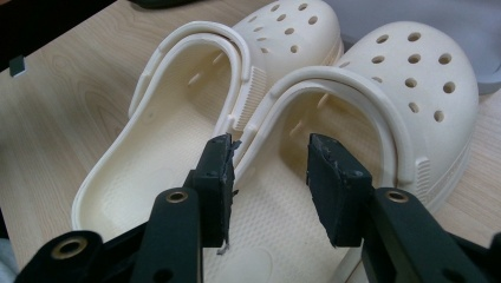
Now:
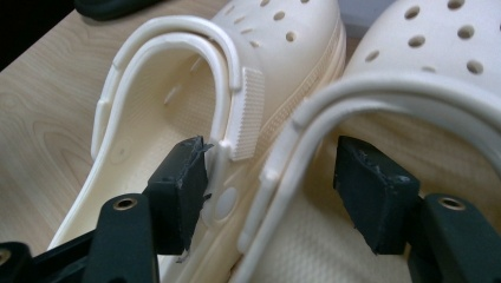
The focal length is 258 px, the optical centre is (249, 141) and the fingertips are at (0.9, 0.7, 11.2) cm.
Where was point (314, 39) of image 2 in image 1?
[313, 53]
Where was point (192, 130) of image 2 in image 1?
[206, 109]
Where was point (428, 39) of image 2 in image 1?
[386, 59]
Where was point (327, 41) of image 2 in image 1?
[324, 56]
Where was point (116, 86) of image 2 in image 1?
[157, 64]
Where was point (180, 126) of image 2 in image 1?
[197, 105]
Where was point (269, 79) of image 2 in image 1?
[270, 77]
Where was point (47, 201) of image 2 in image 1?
[81, 143]
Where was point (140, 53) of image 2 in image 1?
[180, 43]
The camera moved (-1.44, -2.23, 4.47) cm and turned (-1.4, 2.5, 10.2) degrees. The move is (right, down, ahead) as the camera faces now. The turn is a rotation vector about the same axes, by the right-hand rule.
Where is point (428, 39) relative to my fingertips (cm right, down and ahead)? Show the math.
Match in image 1: (386, 59)
Lens distortion: small
Corrected for the turn = (386, 59) rotated by (1.4, -2.5, -10.2) degrees = (356, 32)
Shift in x = 356 - 428 = -72 px
Pixels from centre = 356 - 249 = 107 px
Depth = (focal length · move right - pixels from centre · move ahead) / shift = (258 · (-1.44) - 107 · 4.47) / (-72) = (-371.52 - 478.29) / (-72) = -849.81 / (-72) = 11.8 cm
Right of the camera = (x - centre x) · depth / focal length = (428 - 249) · 11.8 / 258 = 8.2 cm
Down from the camera = (y - centre y) · depth / focal length = (39 - 141) · 11.8 / 258 = -4.7 cm
From the fingertips = (right, down, depth) - fingertips = (8.2, -4.7, 11.8) - (0.9, 0.7, 11.2) = (7.3, -5.4, 0.6) cm
Between the fingers? no
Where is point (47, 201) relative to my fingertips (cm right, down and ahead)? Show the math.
Match in image 1: (81, 143)
Lens distortion: small
Corrected for the turn = (81, 143) rotated by (1.4, -2.5, -10.2) degrees = (67, 168)
Shift in y = 168 - 201 = -33 px
Pixels from centre = 168 - 141 = 27 px
Depth = (focal length · move down - pixels from centre · move ahead) / shift = (258 · (-2.23) - 27 · 4.47) / (-33) = (-575.34 - 120.69) / (-33) = -696.03 / (-33) = 21.1 cm
Right of the camera ≈ -16.7 cm
Down from the camera ≈ 5.0 cm
From the fingertips = (right, down, depth) - fingertips = (-16.7, 5.0, 21.1) - (0.9, 0.7, 11.2) = (-17.6, 4.3, 9.9) cm
Between the fingers? no
